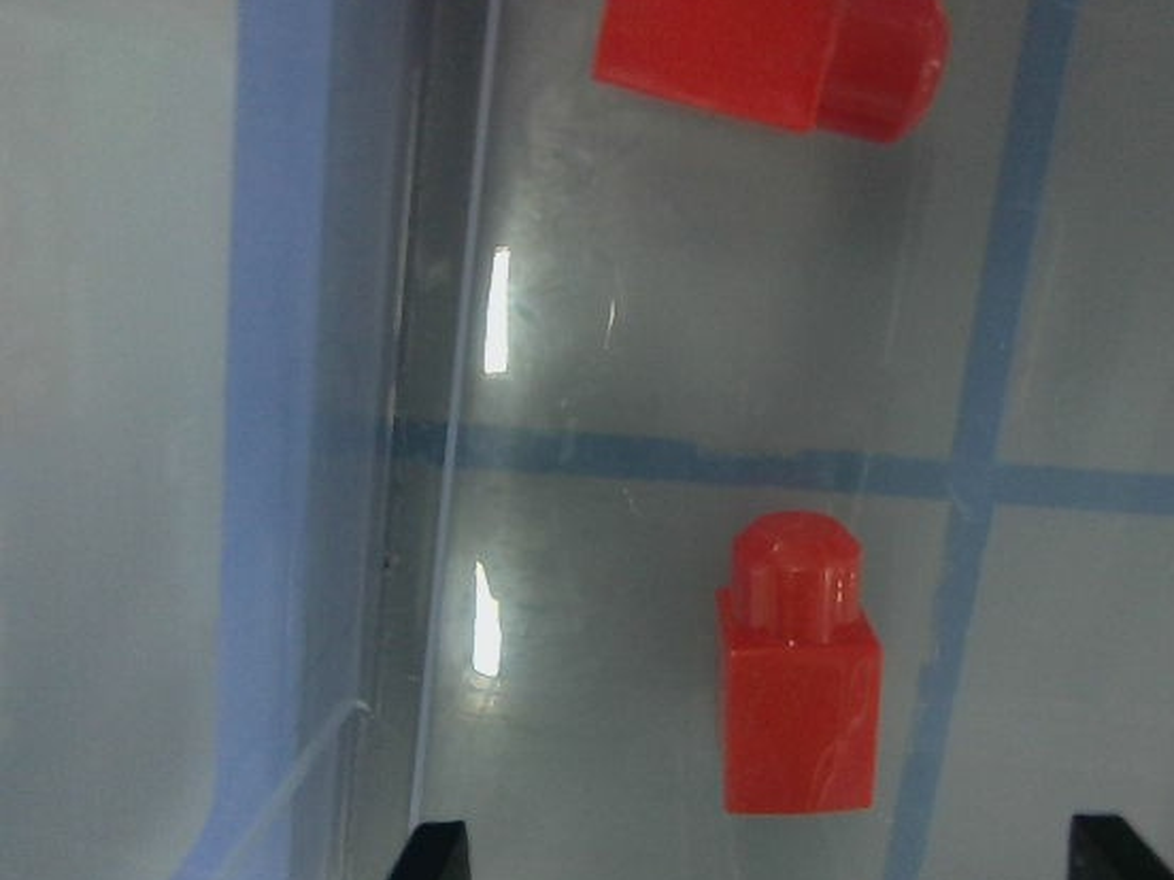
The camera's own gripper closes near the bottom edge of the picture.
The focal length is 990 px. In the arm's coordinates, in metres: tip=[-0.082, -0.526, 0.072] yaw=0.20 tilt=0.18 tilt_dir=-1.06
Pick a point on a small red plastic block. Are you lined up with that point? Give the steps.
Small red plastic block: pixel (798, 698)
Spot straight below the gripper: (739, 725)
Error right in the image ≈ 0.011 m
Error up in the image ≈ 0.006 m
Image right, in the arm's axes = (cos(yaw), sin(yaw)) = (cos(0.20), sin(0.20)) = (0.980, 0.199)
Image up, in the arm's axes = (-sin(yaw), cos(yaw)) = (-0.199, 0.980)
Move = error right × image right + error up × image up = 0.011 × (0.980, 0.199) + 0.006 × (-0.199, 0.980) = (0.010, 0.008) m
Target = tip + move = (-0.082, -0.526) + (0.010, 0.008) = (-0.072, -0.518) m
Length of the move = √(0.010² + 0.008²) = 0.013 m
Lined up (within 0.02 m)? 0.013 < 0.02, so yes
